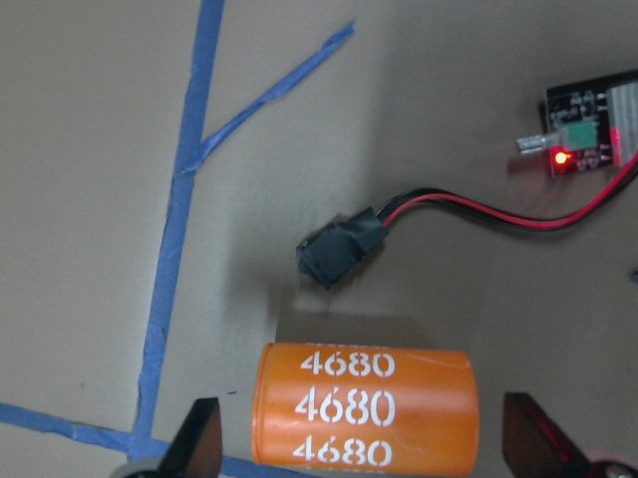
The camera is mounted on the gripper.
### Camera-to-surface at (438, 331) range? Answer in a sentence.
The surface at (438, 331) lies at roughly 20.2 centimetres from the camera.

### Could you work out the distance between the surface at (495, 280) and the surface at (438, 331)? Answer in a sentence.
Measured point to point, the surface at (495, 280) and the surface at (438, 331) are 3.3 centimetres apart.

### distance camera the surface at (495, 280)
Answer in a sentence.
In this image, the depth of the surface at (495, 280) is roughly 19.8 centimetres.

